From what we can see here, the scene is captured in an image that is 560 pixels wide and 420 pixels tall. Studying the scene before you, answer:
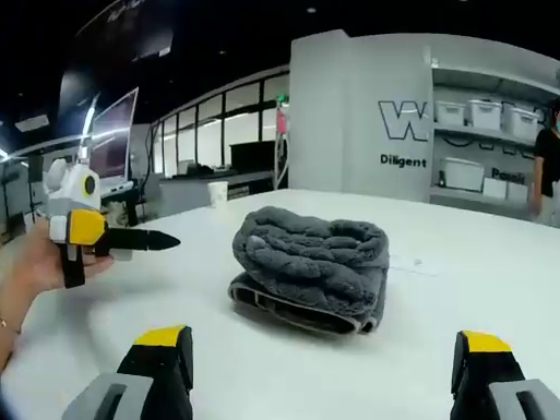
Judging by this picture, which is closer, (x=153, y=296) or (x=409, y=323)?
(x=409, y=323)

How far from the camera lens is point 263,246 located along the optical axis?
210 millimetres

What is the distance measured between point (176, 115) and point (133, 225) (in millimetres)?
5934

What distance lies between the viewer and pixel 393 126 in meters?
2.26

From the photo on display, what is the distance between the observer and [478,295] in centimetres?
20.3

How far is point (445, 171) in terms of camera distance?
170.1 cm

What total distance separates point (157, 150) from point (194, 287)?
6.82 m

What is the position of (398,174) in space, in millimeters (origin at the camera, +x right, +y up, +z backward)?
(1306, 424, -2317)

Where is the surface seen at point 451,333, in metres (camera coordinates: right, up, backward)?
(0.166, -0.122, -0.158)

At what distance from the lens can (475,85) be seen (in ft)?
4.65

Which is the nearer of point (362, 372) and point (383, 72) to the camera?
point (362, 372)

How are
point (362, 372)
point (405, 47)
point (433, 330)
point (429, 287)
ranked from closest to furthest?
point (362, 372)
point (433, 330)
point (429, 287)
point (405, 47)

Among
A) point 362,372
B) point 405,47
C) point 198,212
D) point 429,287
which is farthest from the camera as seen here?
point 405,47

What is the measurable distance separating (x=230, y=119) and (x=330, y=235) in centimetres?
463.8

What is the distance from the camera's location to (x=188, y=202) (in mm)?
2408

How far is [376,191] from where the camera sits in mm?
2508

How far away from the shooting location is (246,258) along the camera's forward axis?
0.21 m

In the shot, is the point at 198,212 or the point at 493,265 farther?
the point at 198,212

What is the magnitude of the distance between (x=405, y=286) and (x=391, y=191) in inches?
95.57

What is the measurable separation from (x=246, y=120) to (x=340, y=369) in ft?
14.51

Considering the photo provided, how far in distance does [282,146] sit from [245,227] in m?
2.67

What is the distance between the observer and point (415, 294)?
0.778ft

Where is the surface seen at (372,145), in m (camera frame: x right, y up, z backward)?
(1.038, 0.758, -2.436)
